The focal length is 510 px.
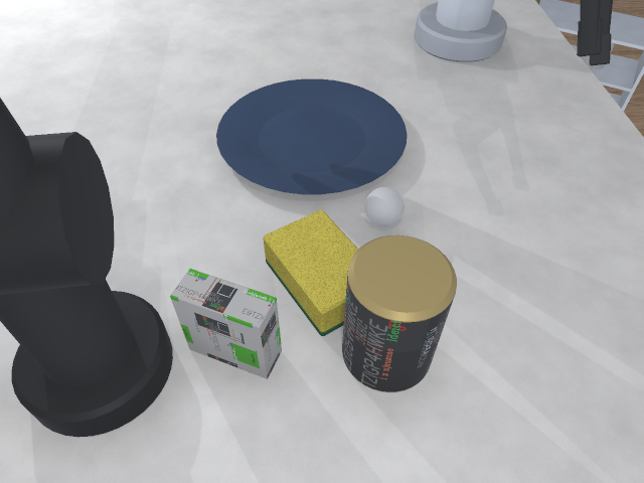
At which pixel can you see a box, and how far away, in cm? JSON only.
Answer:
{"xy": [228, 322], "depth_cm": 36.3}

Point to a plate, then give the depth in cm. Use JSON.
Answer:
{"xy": [311, 136], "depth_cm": 61.5}

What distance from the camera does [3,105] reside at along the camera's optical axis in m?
0.24

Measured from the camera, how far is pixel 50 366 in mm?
344

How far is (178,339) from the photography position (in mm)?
434

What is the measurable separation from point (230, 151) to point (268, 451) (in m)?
0.34

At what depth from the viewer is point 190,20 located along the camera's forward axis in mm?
821

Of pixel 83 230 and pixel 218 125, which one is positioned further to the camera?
pixel 218 125

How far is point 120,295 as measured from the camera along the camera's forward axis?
0.42 metres

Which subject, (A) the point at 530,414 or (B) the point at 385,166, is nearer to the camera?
(A) the point at 530,414

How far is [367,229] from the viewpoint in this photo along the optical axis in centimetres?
52.0

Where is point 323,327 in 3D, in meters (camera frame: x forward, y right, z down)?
(0.425, 0.001, 0.072)

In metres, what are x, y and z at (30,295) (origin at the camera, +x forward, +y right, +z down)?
(0.287, -0.164, 0.030)

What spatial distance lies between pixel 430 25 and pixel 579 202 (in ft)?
1.16

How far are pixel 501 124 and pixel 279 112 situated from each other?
0.922 feet

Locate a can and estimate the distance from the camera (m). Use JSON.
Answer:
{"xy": [395, 311], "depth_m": 0.323}

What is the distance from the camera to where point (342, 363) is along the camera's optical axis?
16.53 inches

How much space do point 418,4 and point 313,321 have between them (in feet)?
2.17

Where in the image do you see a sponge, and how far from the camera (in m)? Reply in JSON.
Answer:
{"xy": [313, 267], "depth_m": 0.438}

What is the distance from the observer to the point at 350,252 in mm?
450

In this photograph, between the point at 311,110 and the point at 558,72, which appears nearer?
the point at 311,110
